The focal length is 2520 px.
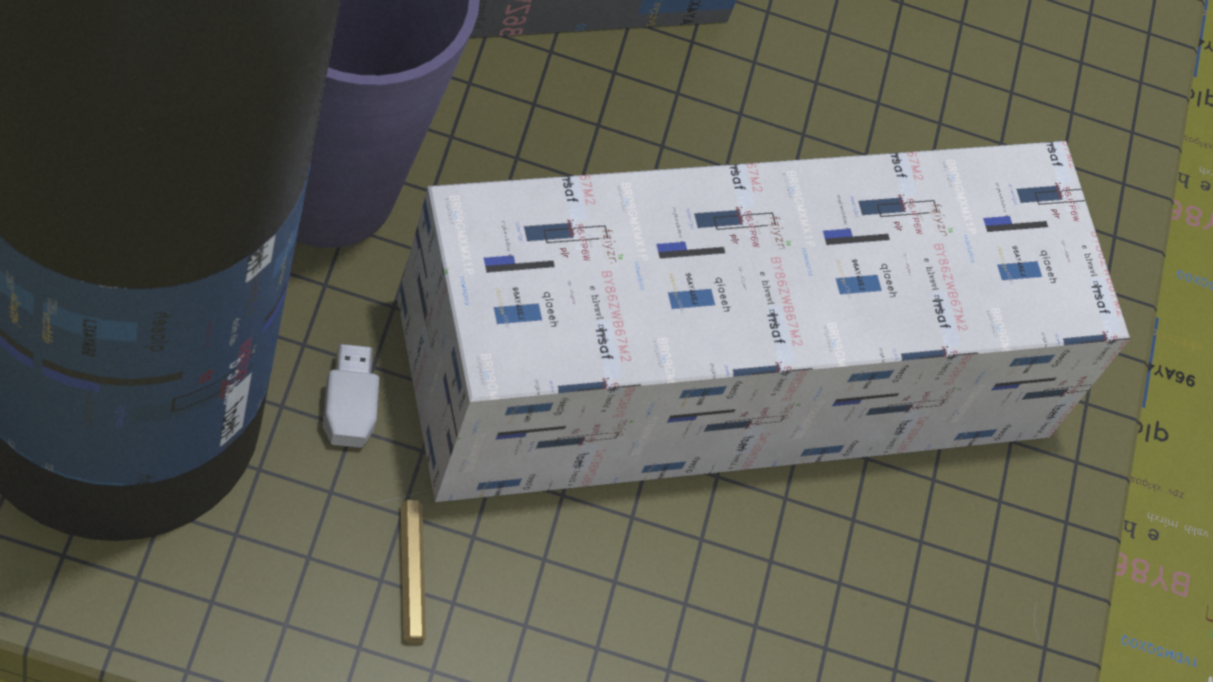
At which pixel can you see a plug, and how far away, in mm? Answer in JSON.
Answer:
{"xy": [351, 397], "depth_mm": 764}

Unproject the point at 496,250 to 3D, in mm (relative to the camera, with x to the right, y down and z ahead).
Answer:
(-32, -26, 729)

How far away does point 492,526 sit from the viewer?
76.7 cm

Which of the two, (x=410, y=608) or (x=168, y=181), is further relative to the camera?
(x=410, y=608)

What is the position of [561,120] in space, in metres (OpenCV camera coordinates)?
(-0.015, -0.074, 0.841)

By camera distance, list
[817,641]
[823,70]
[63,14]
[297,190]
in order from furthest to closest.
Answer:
[823,70], [817,641], [297,190], [63,14]

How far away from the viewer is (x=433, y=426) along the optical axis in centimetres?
75.8

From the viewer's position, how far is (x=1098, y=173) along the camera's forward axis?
0.875 meters

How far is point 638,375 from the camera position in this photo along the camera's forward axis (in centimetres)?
71.9

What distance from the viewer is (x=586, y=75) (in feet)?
2.793

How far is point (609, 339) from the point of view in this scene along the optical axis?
72.3cm

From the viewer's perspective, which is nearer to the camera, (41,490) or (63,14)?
(63,14)

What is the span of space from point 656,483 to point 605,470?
0.073ft

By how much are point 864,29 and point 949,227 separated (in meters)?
0.141

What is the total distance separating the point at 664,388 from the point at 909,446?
114 mm

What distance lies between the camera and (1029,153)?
784 millimetres

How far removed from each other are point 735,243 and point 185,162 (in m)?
0.230

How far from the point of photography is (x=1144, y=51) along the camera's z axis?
905 millimetres
